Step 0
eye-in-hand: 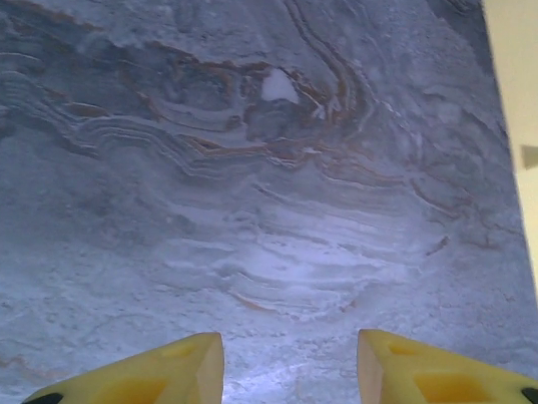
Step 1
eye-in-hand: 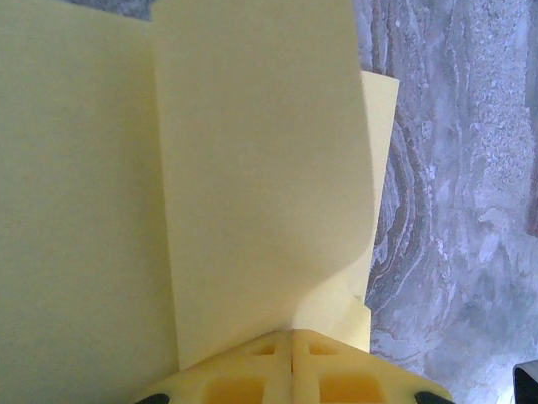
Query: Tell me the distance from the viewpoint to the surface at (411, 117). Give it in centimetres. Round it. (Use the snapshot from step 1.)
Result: 11 cm
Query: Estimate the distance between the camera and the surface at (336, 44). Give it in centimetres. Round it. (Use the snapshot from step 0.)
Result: 23 cm
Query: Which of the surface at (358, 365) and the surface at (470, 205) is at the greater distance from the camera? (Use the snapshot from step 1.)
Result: the surface at (470, 205)
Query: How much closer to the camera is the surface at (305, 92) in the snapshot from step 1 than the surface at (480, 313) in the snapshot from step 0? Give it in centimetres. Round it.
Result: 20 cm
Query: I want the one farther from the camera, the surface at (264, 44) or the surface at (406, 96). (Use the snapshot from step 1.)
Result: the surface at (406, 96)
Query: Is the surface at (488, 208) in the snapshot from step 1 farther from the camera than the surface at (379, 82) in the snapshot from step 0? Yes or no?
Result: no
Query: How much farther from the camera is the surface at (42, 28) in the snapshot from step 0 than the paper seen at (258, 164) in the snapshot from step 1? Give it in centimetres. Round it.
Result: 9 cm
